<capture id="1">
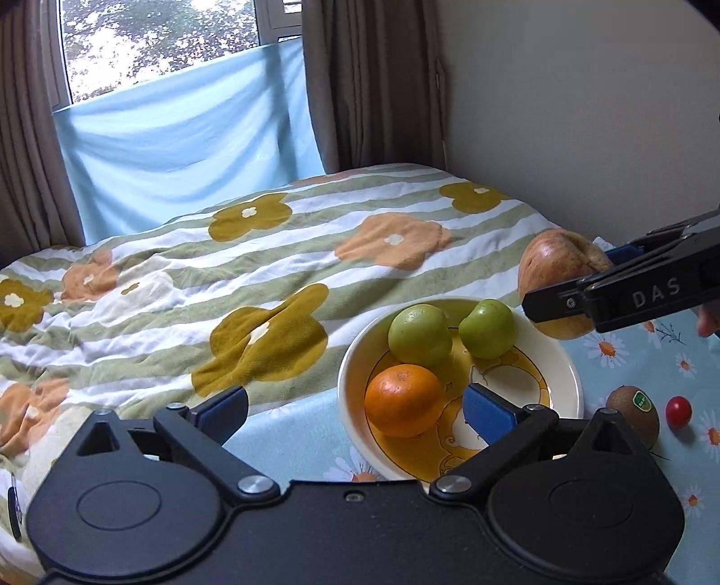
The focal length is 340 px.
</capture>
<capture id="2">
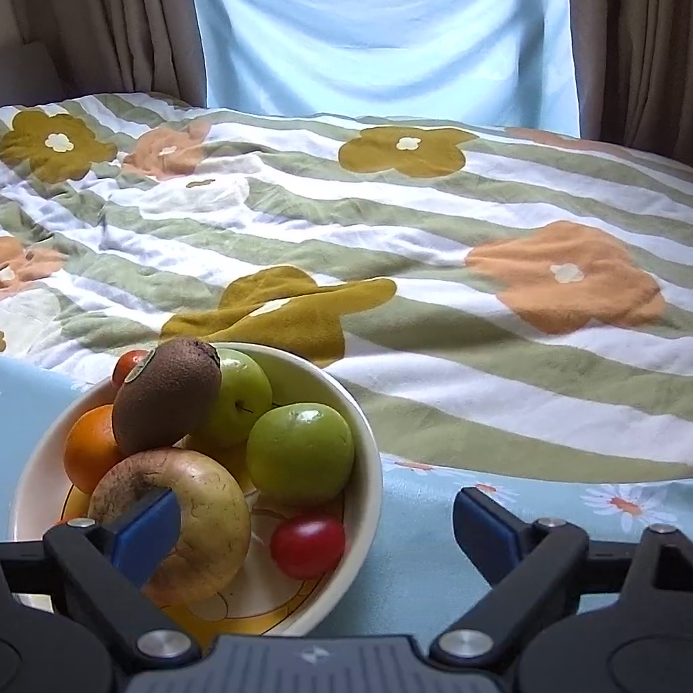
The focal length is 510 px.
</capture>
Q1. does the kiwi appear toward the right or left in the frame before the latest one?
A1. right

